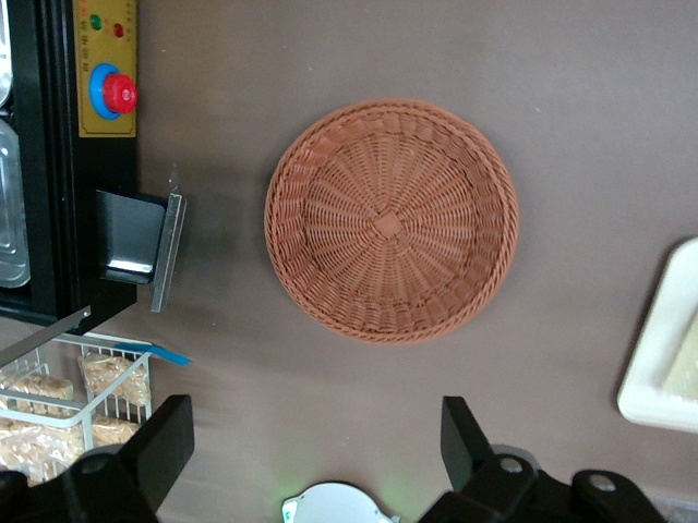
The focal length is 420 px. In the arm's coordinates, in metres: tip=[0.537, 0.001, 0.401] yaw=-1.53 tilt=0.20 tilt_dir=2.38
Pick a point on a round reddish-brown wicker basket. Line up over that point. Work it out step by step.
Round reddish-brown wicker basket: pixel (390, 215)
Going straight down, the gripper lands at: (384, 216)
Gap right in the picture ≈ 0.008 m
Gap up in the picture ≈ 0.002 m
Picture right, in the arm's axes = (cos(yaw), sin(yaw)) = (cos(-1.53), sin(-1.53)) = (0.041, -0.999)
Picture up, in the arm's axes = (-sin(yaw), cos(yaw)) = (0.999, 0.041)
Move = gap right * picture right + gap up * picture up = 0.008 * (0.041, -0.999) + 0.002 * (0.999, 0.041) = (0.002, -0.008) m
New position = tip + move = (0.537, 0.001) + (0.002, -0.008) = (0.539, -0.007) m
Length of the move = sqrt(0.002^2 + (-0.008)^2) = 0.008 m
Lined up already (within 0.02 m)? 0.008 < 0.02, so yes
